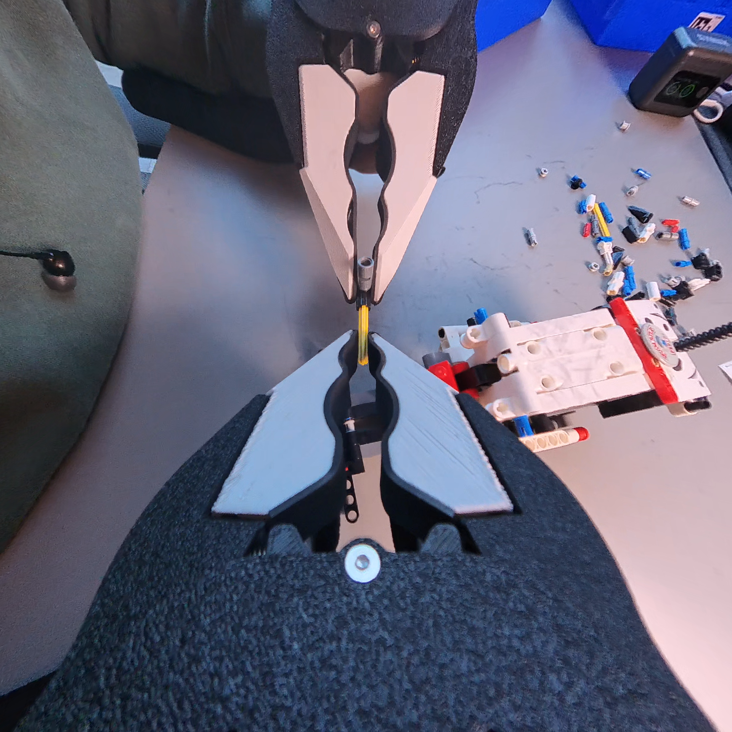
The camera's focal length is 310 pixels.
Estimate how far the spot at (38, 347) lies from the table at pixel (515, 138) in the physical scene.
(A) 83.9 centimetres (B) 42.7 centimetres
(B)
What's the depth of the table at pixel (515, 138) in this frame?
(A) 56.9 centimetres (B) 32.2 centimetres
(B)
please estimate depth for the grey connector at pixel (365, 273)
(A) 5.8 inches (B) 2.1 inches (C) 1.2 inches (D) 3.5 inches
(A)
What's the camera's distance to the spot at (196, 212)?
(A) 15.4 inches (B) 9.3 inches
(B)
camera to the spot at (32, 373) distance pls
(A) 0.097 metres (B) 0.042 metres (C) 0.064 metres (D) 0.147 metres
(D)
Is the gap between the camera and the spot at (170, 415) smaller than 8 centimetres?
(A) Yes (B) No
(B)
